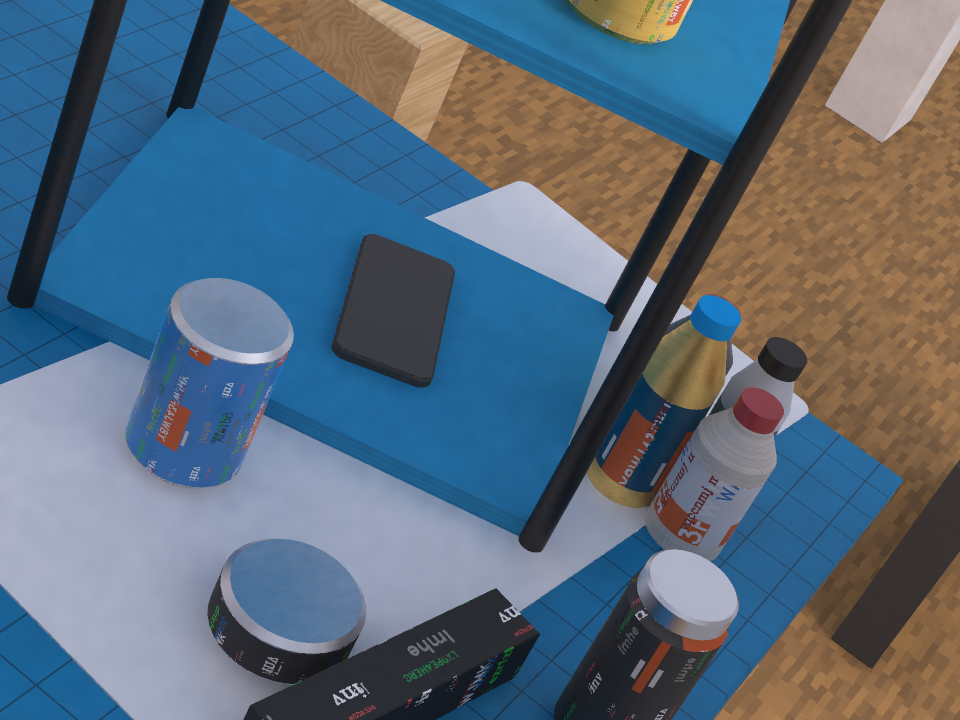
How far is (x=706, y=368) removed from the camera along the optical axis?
48.39 inches

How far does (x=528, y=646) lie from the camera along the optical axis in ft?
3.63

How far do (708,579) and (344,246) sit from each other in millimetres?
439

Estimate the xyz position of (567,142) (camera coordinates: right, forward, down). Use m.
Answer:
(0.145, 3.179, -0.361)

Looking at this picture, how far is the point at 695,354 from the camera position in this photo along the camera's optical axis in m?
1.23

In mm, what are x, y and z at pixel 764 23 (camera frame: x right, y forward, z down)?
(176, 1187, -208)

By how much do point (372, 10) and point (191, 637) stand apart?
5.112ft

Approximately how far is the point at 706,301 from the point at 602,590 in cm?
19.6

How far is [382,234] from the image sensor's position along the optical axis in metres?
1.41

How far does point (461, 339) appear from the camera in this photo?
1.34 m

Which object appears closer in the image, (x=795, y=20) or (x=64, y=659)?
(x=64, y=659)

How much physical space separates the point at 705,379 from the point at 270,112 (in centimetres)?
46.1

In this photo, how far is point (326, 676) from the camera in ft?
3.35

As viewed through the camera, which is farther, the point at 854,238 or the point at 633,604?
the point at 854,238

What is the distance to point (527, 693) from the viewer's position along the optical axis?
3.698 ft

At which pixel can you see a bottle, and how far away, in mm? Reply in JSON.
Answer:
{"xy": [666, 406], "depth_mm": 1242}

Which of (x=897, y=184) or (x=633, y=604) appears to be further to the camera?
(x=897, y=184)

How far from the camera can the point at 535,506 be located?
3.974ft
